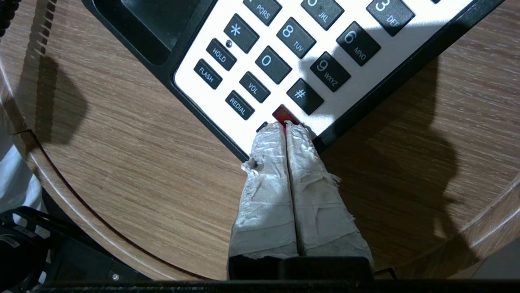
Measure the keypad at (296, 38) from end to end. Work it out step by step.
True span ≈ 1.4 cm
Edge pixels: (283, 25), (308, 50)
Apparent span = √((308 - 283)² + (50 - 25)²) = 35 px
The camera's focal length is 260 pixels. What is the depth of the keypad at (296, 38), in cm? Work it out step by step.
Depth = focal length × true span / apparent span = 260 × 1.4 / 35 = 10.4 cm
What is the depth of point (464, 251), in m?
0.139
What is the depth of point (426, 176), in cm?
14.0
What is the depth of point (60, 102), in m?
0.195
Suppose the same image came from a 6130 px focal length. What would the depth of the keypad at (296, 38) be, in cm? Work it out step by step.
Depth = focal length × true span / apparent span = 6130 × 1.4 / 35 = 245.2 cm
